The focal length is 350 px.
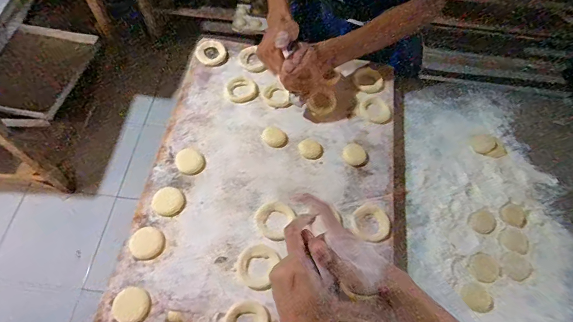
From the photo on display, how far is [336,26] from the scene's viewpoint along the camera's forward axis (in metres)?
0.784

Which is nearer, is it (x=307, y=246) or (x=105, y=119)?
(x=307, y=246)

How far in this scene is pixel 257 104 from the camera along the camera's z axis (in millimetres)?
694

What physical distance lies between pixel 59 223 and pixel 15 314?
1.253 ft

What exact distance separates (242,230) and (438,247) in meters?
0.344

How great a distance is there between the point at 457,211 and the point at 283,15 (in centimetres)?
48.5

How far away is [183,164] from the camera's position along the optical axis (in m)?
0.620

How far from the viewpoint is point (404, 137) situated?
72.6 cm

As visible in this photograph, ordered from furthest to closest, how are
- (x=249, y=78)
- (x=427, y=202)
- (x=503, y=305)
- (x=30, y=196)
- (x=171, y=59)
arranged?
(x=171, y=59), (x=30, y=196), (x=249, y=78), (x=427, y=202), (x=503, y=305)

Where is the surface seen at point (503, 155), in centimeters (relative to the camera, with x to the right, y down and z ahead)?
(43.8, -1.1, 70.8)

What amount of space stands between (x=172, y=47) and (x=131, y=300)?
174.1 centimetres

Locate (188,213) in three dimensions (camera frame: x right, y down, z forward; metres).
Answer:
(-0.163, 0.088, 0.584)

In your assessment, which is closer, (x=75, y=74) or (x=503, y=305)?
(x=503, y=305)

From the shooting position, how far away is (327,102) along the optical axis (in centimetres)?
69.7

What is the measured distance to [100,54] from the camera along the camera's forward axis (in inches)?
70.71

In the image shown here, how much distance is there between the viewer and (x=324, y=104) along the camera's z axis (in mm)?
697

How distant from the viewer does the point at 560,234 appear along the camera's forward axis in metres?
0.642

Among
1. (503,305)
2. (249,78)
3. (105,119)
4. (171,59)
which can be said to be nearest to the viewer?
(503,305)

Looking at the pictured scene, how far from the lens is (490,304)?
572 millimetres

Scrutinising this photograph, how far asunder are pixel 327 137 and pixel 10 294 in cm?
150.2

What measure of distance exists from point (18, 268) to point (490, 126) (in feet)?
5.867

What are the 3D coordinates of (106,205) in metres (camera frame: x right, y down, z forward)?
(-0.849, 0.211, 1.656)

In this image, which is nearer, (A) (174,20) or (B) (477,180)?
(B) (477,180)
